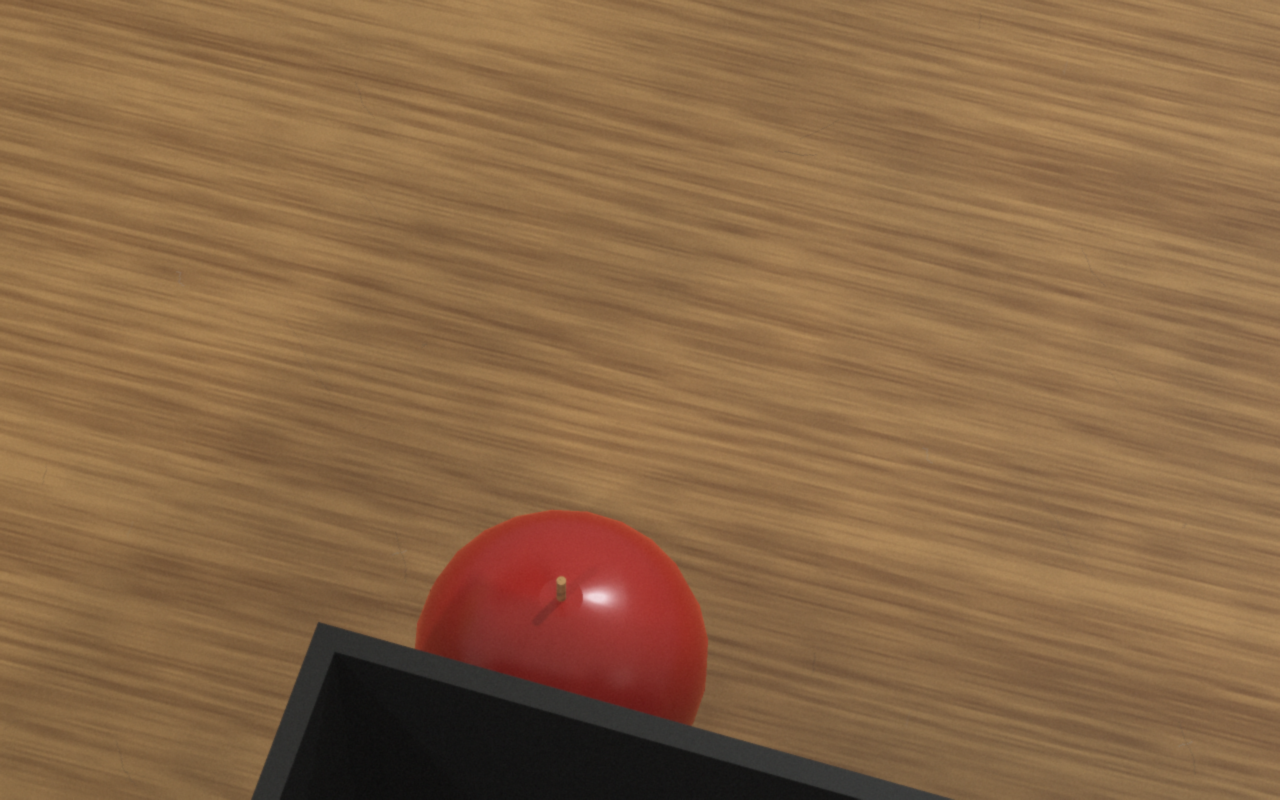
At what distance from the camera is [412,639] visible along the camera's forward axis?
3.268 ft

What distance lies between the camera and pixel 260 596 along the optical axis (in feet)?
3.29

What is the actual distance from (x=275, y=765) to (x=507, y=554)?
0.364 ft

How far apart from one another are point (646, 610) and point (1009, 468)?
15.2cm

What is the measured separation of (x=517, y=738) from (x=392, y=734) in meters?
0.04

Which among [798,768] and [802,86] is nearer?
[798,768]

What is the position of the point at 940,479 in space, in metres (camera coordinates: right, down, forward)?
(0.089, 0.024, 1.025)

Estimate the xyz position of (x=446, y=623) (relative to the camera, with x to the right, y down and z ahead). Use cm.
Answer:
(-5.2, 6.0, 93.0)

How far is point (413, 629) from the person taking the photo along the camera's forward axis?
1.00 metres

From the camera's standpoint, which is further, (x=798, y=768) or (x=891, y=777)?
(x=891, y=777)

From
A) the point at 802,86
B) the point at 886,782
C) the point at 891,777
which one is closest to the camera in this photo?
the point at 886,782

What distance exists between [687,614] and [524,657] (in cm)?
4.9

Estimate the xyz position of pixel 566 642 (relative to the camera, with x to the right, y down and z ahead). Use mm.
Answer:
(-19, 64, 916)

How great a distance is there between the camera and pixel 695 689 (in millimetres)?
939

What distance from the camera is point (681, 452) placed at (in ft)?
3.37

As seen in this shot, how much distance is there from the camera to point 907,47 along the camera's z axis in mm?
1100

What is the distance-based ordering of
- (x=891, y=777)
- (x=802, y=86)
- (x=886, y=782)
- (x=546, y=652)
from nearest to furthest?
(x=886, y=782) → (x=546, y=652) → (x=891, y=777) → (x=802, y=86)

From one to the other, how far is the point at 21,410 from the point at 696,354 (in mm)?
202

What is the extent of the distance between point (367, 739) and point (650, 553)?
95 millimetres

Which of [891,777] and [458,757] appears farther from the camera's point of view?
[891,777]

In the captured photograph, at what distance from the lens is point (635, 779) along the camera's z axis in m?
0.88

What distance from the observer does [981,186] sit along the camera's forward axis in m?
1.07

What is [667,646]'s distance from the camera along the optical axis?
92.7 centimetres
